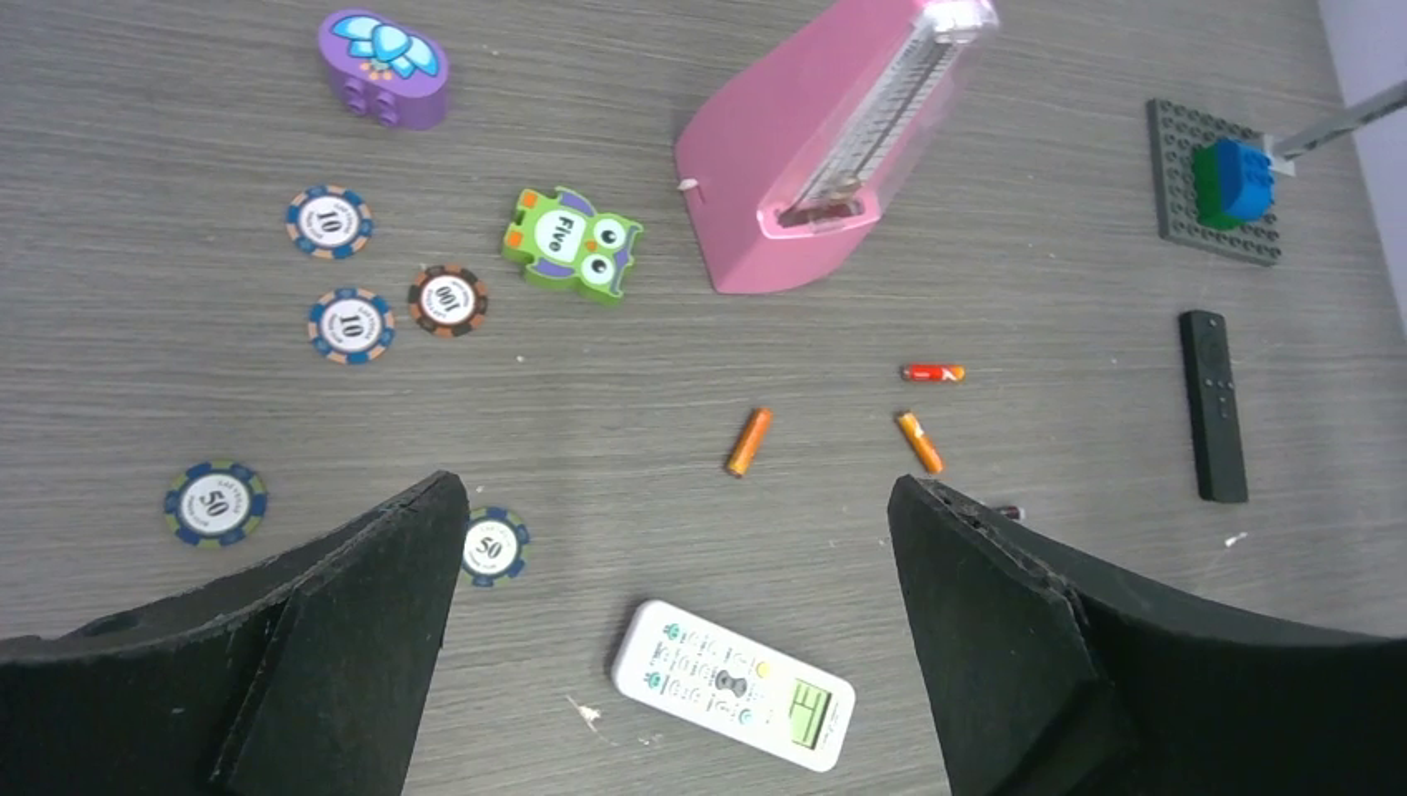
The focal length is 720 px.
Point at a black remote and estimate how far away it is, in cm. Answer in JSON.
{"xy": [1203, 324], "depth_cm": 56.1}
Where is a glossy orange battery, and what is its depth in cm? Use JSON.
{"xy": [759, 422], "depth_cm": 41.9}
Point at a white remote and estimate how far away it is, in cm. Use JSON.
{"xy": [701, 672], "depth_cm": 36.5}
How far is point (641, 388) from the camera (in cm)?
40.9
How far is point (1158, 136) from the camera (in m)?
0.595
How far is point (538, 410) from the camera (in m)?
0.387
